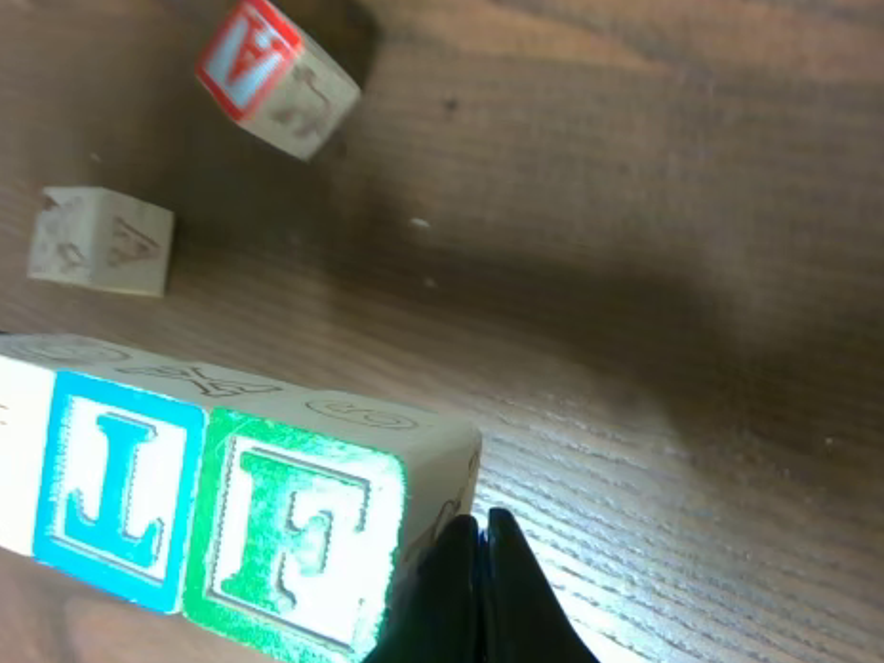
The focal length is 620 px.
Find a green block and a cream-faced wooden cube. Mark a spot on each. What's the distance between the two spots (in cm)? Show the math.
Green block: pixel (301, 492), depth ≈ 7.4 cm
Cream-faced wooden cube: pixel (101, 237), depth ≈ 19.0 cm
Offset across the image ≈ 10.5 cm
Depth offset = 19.0 - 7.4 = 11.6 cm
Straight-line distance = sqrt(offset across the image^2 + depth offset^2) = sqrt(10.5^2 + 11.6^2) = 15.6 cm
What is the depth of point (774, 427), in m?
0.139
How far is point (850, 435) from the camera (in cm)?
13.3
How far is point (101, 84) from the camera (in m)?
0.238
